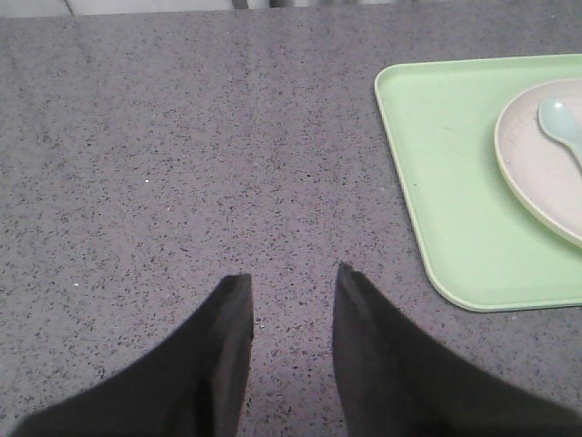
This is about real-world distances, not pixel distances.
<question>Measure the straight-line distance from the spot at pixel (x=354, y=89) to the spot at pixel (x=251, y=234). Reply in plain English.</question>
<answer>~19.7 centimetres</answer>
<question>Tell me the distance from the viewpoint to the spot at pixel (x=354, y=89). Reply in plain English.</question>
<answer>The camera is 45.2 centimetres from the spot at pixel (x=354, y=89).</answer>
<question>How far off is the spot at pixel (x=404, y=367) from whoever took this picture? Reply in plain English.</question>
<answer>Depth: 7.2 centimetres.</answer>
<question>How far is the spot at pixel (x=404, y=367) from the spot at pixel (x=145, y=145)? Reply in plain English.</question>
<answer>Approximately 37.8 centimetres.</answer>
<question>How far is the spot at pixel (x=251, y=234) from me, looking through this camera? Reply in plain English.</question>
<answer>34.8 centimetres, roughly.</answer>
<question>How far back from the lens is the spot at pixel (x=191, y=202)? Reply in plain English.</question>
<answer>36.8 centimetres.</answer>
